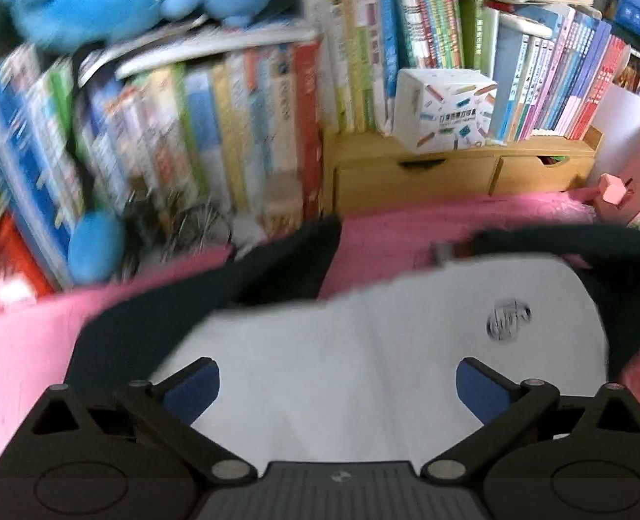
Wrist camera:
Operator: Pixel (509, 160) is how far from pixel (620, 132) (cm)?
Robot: 23.8
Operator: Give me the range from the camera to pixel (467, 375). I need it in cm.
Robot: 11.8
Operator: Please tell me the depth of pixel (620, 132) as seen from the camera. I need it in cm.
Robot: 42.3
